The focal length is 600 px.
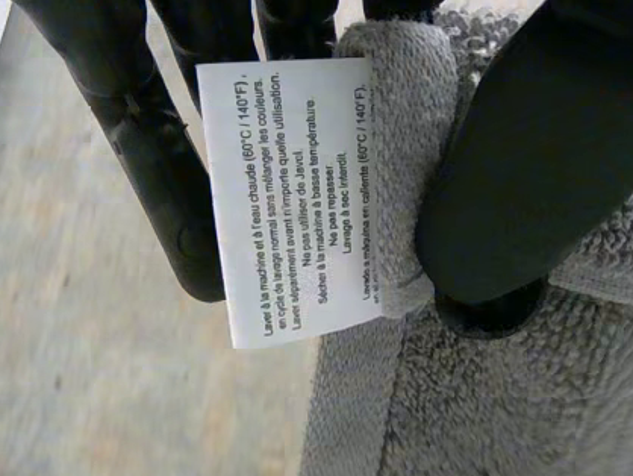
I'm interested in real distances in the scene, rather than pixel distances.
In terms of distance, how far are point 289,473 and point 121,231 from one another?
0.931 feet

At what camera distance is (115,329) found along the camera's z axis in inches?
22.45

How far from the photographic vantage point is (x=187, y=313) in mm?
577

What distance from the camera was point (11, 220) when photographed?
1.986 ft

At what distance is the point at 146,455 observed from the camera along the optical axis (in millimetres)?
529

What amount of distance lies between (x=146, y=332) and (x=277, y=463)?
172 millimetres

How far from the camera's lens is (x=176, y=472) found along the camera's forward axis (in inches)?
20.68

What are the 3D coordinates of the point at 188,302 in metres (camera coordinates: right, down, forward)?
(-0.121, 0.062, 0.582)

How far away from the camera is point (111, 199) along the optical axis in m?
0.616

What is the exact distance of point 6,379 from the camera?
0.551 metres

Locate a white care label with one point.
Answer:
[294,200]

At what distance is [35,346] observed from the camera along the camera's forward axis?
562 millimetres

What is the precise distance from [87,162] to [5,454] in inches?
11.11

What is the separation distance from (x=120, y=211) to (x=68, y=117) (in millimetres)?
119

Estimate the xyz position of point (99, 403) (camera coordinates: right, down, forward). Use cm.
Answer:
(-19.3, 14.9, 54.5)
